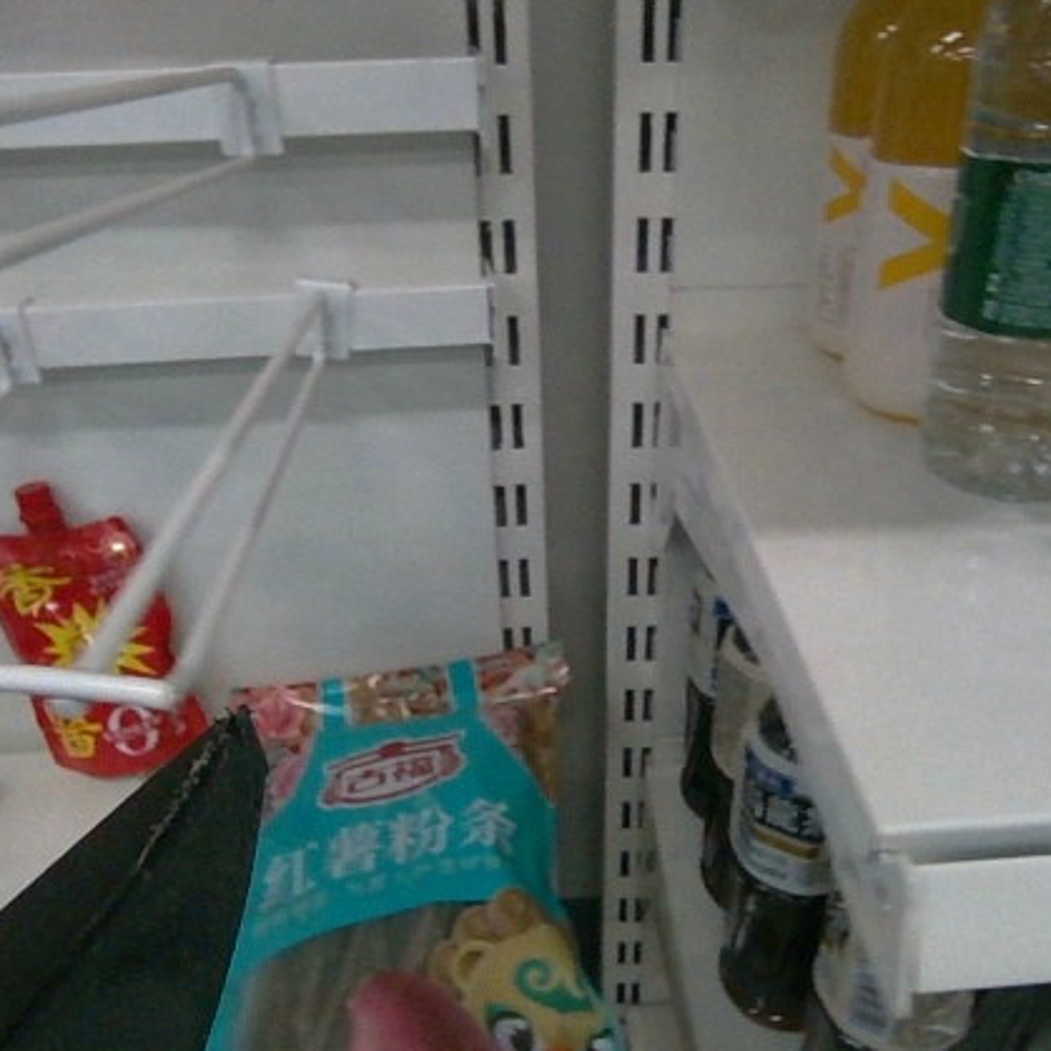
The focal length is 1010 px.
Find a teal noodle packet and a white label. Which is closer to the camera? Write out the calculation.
Teal noodle packet: pixel (410, 831), depth ≈ 47.9 cm
White label: pixel (899, 267), depth ≈ 38.4 cm
Depths: 38.4 < 47.9
Closer to the camera: white label
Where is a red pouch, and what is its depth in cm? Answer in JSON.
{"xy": [46, 580], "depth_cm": 53.7}
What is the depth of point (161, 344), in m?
0.47
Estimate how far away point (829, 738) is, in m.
0.26
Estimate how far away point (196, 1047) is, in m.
0.09
